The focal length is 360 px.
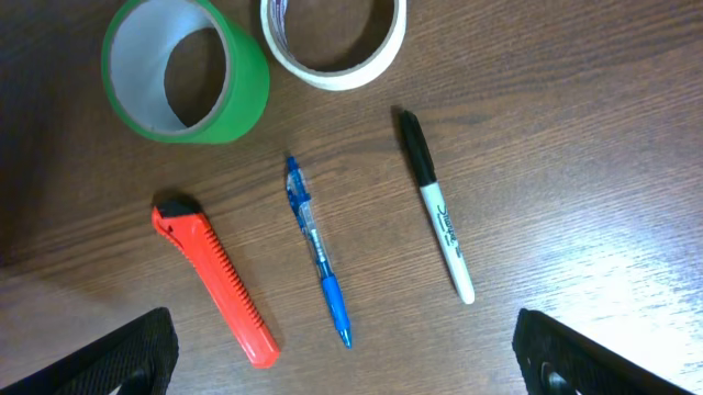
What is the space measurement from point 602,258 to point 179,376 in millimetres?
331

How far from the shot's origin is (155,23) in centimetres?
22.6

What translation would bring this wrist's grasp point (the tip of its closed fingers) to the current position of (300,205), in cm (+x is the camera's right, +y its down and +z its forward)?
(-3.3, -2.8, 15.6)

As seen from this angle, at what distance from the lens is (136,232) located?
0.28m

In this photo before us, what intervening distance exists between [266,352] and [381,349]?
0.09 metres

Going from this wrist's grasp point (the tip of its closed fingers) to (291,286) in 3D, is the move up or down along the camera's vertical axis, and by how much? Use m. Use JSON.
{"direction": "down", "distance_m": 0.033}

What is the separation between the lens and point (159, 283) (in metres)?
0.29

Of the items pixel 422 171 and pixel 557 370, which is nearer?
pixel 557 370

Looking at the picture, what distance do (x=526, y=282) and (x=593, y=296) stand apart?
0.142ft

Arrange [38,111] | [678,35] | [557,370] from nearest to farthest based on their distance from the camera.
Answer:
[557,370]
[678,35]
[38,111]

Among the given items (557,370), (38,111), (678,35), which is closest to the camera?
(557,370)

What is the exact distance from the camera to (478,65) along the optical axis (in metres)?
0.23

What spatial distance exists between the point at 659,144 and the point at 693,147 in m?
0.02

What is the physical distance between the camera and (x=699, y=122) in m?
0.21

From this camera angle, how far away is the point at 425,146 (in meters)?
0.23

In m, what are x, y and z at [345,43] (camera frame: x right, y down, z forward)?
(-0.002, -0.104, 0.241)

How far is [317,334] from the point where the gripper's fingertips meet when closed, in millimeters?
189

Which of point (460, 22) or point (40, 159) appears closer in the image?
point (460, 22)

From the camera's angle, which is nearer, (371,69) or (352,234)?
(371,69)

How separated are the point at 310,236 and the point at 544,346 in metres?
0.19

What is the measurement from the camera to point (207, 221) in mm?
266

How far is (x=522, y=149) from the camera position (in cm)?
23.1

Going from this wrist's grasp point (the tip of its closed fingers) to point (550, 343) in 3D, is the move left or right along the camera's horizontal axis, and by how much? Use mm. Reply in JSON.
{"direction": "right", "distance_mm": 46}

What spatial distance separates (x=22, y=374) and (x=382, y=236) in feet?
1.15

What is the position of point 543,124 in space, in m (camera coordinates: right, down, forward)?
(0.125, -0.046, 0.227)

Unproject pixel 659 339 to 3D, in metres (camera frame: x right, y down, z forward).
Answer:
(0.203, 0.094, 0.231)

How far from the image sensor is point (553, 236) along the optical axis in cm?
23.4
